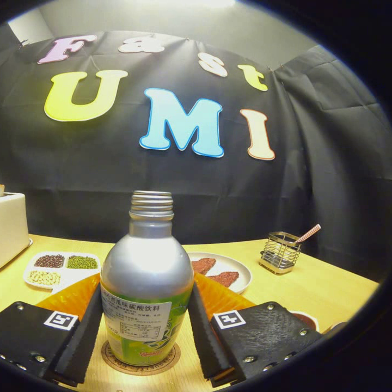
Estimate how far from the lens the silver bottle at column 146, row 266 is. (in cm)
8.6 centimetres
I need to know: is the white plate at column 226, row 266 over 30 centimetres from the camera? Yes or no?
yes
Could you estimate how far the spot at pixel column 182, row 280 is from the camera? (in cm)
9.3 centimetres
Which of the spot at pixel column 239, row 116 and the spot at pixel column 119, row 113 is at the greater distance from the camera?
the spot at pixel column 239, row 116
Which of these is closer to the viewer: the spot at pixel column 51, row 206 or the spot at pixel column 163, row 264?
the spot at pixel column 163, row 264
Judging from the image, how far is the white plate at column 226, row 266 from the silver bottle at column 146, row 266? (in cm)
35.0 centimetres
